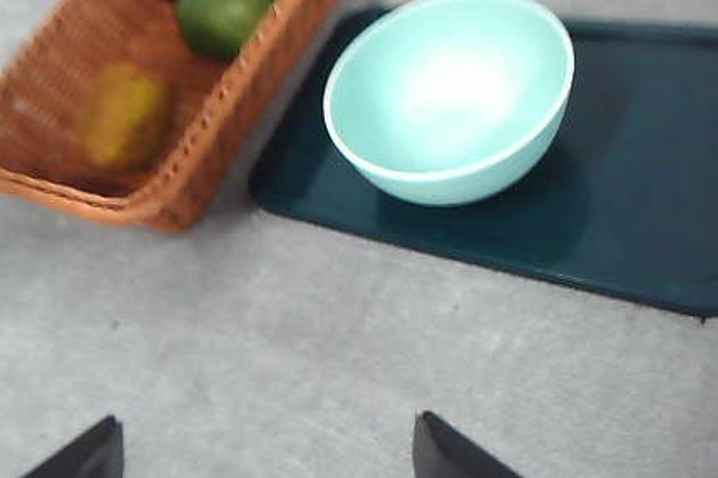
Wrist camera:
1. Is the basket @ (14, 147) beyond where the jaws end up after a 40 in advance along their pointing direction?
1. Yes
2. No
2.
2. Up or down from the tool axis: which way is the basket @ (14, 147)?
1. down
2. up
1.
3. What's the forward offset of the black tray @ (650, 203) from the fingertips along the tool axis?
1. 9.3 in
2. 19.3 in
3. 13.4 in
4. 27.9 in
1.
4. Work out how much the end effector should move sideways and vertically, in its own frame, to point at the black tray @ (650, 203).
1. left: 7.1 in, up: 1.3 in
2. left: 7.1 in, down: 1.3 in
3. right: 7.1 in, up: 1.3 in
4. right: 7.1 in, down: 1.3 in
4.
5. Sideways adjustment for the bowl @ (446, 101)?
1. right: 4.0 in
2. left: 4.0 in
1.
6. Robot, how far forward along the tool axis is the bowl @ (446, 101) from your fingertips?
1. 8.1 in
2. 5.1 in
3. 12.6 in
3.
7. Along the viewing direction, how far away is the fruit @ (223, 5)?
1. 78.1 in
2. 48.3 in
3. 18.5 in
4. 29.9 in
3.
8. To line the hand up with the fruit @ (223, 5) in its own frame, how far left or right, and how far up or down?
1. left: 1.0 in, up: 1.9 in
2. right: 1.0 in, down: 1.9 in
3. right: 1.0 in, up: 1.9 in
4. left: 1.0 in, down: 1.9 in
1.
